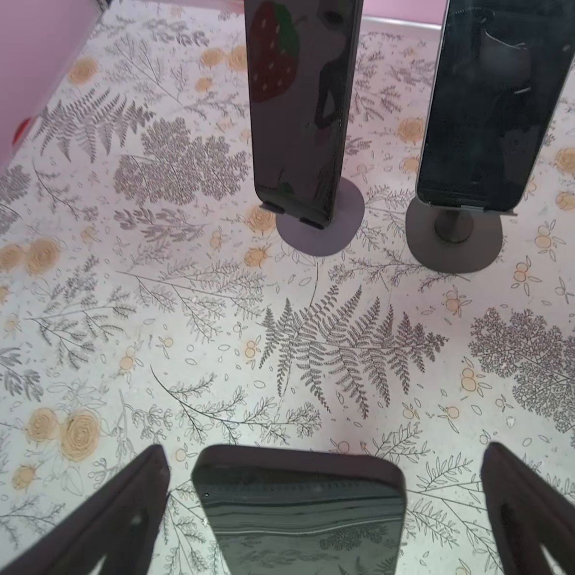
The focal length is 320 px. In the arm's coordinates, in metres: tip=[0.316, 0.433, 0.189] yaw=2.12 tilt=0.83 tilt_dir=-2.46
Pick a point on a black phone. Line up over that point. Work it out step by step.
Black phone: at (341, 534)
Going straight down, the gripper lands at: (325, 459)
Offset right in the picture ~ 0.003 m
Offset up in the picture ~ -0.025 m
Picture right, in the arm's axes = (cos(yaw), sin(yaw)) = (cos(2.12), sin(2.12)) = (-0.522, 0.853)
Picture up, in the arm's axes = (-sin(yaw), cos(yaw)) = (-0.853, -0.522)
Move = offset right * picture right + offset up * picture up = 0.003 * (-0.522, 0.853) + (-0.025) * (-0.853, -0.522) = (0.020, 0.016) m
Target = tip + move = (0.316, 0.433) + (0.020, 0.016) = (0.336, 0.449) m
Length of the move = sqrt(0.020**2 + 0.016**2) = 0.026 m
Lined up before the move (within 0.02 m)? 0.026 >= 0.02, so no
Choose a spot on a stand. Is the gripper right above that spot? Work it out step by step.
Stand: at (453, 238)
Going straight down, the gripper lands at: (325, 459)
Offset right in the picture ~ 0.095 m
Offset up in the picture ~ 0.145 m
Picture right, in the arm's axes = (cos(yaw), sin(yaw)) = (cos(2.12), sin(2.12)) = (-0.522, 0.853)
Picture up, in the arm's axes = (-sin(yaw), cos(yaw)) = (-0.853, -0.522)
Move = offset right * picture right + offset up * picture up = 0.095 * (-0.522, 0.853) + 0.145 * (-0.853, -0.522) = (-0.173, 0.005) m
Target = tip + move = (0.316, 0.433) + (-0.173, 0.005) = (0.143, 0.438) m
Length of the move = sqrt((-0.173)**2 + 0.005**2) = 0.173 m
Lined up (within 0.02 m)? 0.173 >= 0.02, so no
